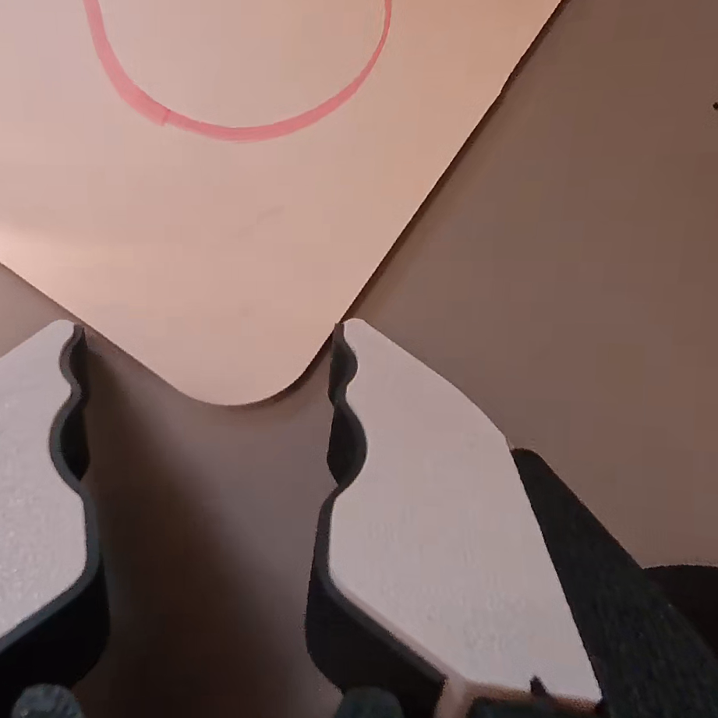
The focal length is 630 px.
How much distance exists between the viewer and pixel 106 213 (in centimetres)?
14.2

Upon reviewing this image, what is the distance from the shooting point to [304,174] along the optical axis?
0.157m

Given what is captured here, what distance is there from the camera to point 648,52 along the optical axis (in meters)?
0.187

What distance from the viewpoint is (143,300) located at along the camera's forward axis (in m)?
0.140

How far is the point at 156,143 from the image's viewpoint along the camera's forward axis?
14.9 centimetres

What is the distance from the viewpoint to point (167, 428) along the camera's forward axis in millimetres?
136

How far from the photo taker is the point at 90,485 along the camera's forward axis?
0.129 meters

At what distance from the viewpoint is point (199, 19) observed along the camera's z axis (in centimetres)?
15.9

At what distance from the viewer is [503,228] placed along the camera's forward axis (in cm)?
16.6
